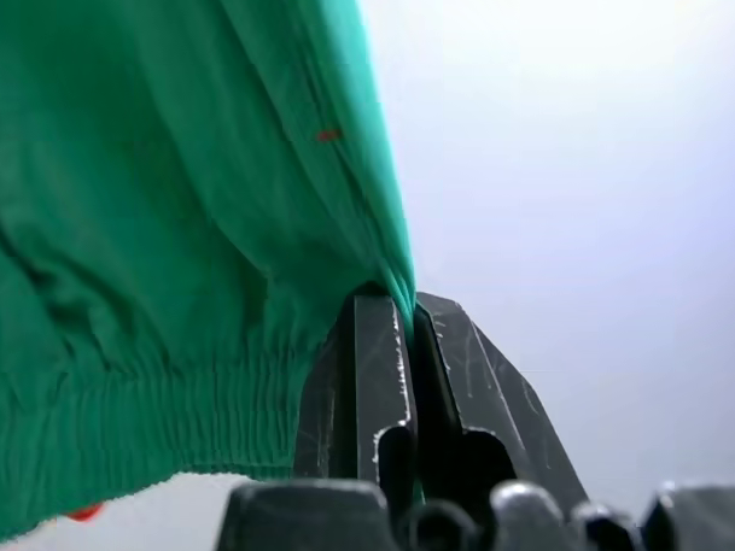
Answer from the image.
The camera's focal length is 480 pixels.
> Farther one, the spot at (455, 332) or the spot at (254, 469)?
The spot at (254, 469).
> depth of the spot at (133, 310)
117 millimeters.
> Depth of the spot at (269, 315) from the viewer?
112 millimeters.
